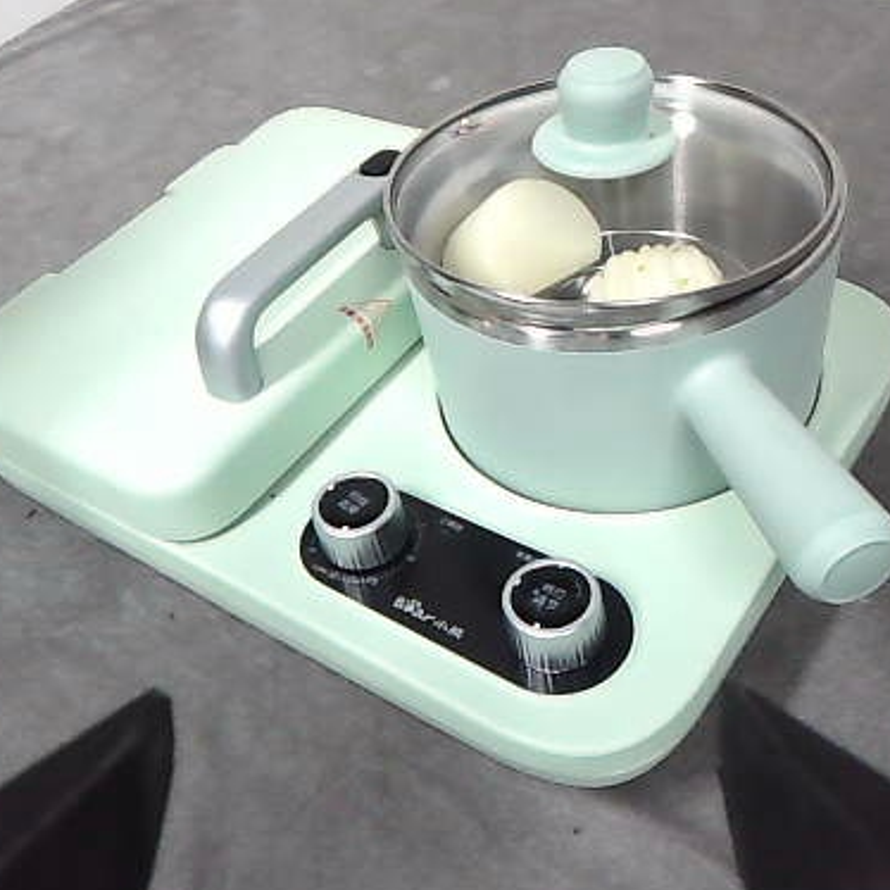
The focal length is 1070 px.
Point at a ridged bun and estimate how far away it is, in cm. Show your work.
Position in the image: (653, 272)
Edge pixels: (584, 288), (709, 259)
Size in pixels = √((709 − 584)² + (288 − 259)²) = 128 px
Real size ≈ 4.6 cm
Depth = focal length × real size / size in pixels = 1070 × 4.6 / 128 = 38.5 cm
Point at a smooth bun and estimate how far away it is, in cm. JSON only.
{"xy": [517, 234], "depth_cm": 40.5}
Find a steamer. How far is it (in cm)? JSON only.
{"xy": [615, 398], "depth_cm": 35.2}
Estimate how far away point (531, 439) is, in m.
0.38
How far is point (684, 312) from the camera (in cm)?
33.2
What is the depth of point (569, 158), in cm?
36.0
